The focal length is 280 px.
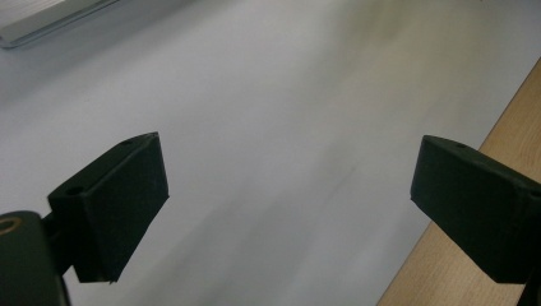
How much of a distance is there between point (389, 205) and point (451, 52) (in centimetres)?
13.1

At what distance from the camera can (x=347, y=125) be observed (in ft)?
0.53

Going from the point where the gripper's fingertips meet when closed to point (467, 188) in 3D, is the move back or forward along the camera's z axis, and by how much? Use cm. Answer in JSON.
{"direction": "back", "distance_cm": 3.8}

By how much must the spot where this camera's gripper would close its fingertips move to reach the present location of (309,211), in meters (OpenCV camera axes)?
(0.009, 0.027, 0.025)

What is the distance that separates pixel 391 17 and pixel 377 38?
29 millimetres

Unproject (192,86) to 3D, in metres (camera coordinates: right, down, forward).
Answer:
(-0.049, -0.042, 0.171)

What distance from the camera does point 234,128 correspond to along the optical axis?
6.20 inches

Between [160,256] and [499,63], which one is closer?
[160,256]

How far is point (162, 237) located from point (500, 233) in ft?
0.40

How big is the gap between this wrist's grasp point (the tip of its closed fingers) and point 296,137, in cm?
4.6

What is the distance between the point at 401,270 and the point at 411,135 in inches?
2.97

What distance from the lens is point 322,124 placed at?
0.16 m

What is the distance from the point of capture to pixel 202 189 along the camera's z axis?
0.14 meters

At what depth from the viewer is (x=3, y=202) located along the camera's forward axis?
0.436ft

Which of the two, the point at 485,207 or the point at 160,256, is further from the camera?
the point at 160,256

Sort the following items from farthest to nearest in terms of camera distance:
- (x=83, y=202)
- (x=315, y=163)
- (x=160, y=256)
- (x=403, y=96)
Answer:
1. (x=403, y=96)
2. (x=315, y=163)
3. (x=160, y=256)
4. (x=83, y=202)

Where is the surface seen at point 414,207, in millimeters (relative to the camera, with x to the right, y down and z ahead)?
(73, 27, 140)

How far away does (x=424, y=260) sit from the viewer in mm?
133

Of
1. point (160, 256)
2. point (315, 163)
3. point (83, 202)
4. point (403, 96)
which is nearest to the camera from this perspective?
point (83, 202)

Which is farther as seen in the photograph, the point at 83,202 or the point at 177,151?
the point at 177,151

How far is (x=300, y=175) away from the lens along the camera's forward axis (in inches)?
5.73

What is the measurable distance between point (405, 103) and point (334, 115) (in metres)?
0.05

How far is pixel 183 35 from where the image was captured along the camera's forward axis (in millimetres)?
192

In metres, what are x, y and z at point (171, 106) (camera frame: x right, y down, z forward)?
(-0.058, -0.028, 0.163)

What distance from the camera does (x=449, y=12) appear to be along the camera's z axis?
0.22 metres

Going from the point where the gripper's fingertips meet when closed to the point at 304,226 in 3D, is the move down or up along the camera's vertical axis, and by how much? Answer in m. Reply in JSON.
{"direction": "down", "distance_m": 0.033}

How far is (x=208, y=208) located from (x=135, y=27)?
144 millimetres
